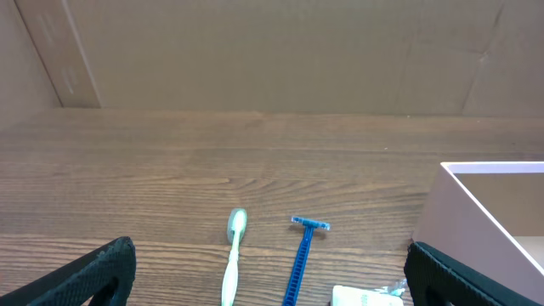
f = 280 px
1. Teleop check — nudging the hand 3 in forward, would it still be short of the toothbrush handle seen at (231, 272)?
yes
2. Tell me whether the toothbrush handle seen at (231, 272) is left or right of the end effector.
left
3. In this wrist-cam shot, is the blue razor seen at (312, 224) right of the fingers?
yes
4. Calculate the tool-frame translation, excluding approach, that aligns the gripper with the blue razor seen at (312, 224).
right 1.7 in, down 5.3 in
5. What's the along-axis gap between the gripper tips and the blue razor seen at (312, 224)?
approx. 6.8 in
